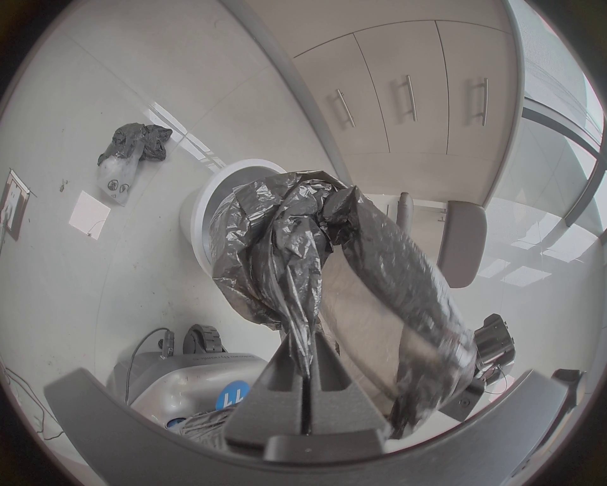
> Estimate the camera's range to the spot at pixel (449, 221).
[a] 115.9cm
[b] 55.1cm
[b]
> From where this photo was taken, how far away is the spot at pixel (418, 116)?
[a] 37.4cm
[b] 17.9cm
[a]
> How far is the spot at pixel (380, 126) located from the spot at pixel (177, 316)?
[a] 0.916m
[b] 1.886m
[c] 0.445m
[a]
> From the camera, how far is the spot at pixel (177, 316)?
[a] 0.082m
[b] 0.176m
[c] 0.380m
[c]
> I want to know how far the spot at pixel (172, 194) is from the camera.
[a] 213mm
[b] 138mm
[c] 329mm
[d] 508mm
[c]
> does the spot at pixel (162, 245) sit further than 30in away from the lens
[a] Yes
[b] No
[b]
